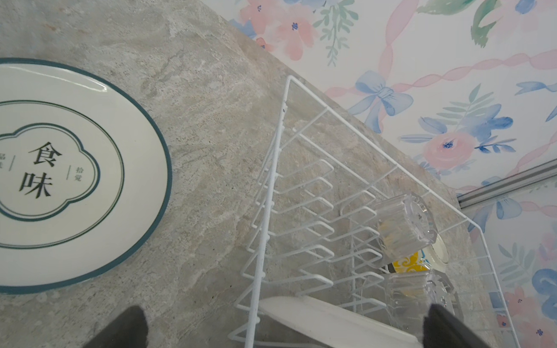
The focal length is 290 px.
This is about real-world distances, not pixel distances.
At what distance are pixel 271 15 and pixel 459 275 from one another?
65.2 centimetres

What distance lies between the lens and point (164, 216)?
0.28 metres

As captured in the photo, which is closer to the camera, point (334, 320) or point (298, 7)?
point (334, 320)

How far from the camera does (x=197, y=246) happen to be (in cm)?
29.3

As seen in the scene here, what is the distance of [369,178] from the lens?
1.848ft

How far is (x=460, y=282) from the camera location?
0.63 metres

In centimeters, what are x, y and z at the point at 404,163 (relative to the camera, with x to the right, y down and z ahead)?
(31.3, -2.6, 69.8)

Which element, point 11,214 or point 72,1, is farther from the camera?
point 72,1

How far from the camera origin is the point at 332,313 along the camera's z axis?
23.0cm

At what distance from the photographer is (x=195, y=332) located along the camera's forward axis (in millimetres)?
263

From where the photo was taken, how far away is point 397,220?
0.37 metres

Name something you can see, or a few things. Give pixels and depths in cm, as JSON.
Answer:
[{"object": "dark-rimmed plate", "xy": [29, 173], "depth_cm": 23.0}]

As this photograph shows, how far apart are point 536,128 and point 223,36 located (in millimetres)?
732

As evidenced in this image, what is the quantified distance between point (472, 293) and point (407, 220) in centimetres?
45.1

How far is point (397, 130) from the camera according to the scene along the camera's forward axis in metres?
0.68

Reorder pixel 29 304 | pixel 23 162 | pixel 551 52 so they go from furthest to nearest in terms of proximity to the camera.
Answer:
pixel 551 52
pixel 23 162
pixel 29 304

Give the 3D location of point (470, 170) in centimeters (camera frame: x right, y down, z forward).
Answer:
(54.2, -1.0, 78.8)

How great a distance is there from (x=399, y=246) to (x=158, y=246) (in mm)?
288
